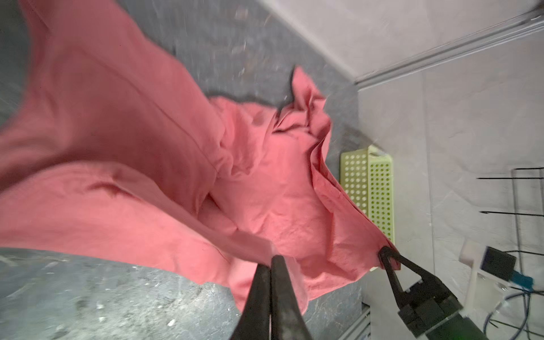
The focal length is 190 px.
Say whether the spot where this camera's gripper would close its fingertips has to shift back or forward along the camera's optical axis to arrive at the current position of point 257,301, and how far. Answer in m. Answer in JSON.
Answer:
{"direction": "back", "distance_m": 0.027}

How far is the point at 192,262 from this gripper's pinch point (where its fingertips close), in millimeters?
180

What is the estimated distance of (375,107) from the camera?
2.232 ft

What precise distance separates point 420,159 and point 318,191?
401 mm

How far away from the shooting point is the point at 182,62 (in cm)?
25.9

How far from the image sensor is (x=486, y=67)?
48.8 cm

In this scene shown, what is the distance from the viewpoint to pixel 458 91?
1.725ft

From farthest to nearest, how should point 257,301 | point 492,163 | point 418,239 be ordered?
point 418,239 > point 492,163 > point 257,301

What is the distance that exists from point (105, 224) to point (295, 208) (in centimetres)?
28.5

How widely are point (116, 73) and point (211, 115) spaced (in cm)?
10.4

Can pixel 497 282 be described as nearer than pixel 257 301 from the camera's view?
No

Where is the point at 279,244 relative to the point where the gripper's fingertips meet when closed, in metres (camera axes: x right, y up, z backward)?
(0.014, -0.088, -0.255)

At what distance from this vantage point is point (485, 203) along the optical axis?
1.559 feet

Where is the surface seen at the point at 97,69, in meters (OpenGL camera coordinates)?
(-0.174, 0.087, -0.188)

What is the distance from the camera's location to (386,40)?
526 millimetres

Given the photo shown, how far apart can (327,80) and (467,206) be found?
0.48m

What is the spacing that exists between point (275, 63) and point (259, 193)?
0.24 m

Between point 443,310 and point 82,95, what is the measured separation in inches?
17.73

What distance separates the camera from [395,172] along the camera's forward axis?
2.036ft

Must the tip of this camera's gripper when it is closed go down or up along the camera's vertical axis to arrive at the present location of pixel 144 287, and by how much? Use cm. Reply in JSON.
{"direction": "down", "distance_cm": 8.3}

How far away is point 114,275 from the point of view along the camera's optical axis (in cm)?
20.1

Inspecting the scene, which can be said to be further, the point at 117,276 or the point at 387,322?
the point at 387,322

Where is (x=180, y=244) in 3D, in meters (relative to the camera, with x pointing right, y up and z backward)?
(-0.103, -0.086, -0.216)

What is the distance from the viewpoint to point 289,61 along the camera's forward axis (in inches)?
16.13

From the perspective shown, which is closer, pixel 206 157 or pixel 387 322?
pixel 206 157

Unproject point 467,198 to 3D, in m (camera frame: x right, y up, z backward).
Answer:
(0.514, -0.088, -0.498)

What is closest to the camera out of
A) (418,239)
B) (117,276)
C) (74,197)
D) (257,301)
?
(257,301)
